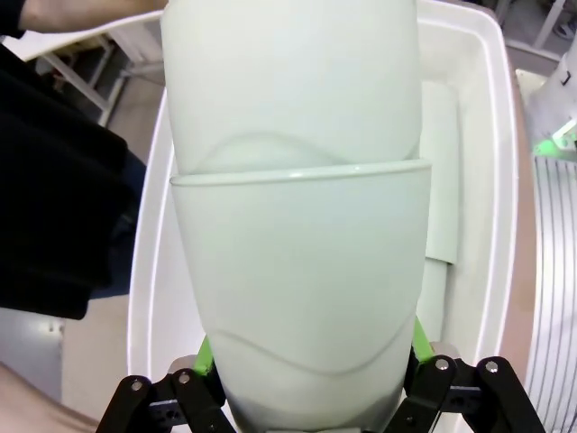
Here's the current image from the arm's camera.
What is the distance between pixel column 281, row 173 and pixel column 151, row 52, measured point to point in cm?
223
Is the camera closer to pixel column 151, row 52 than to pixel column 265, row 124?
no
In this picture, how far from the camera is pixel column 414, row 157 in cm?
8
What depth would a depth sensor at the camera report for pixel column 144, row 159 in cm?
167
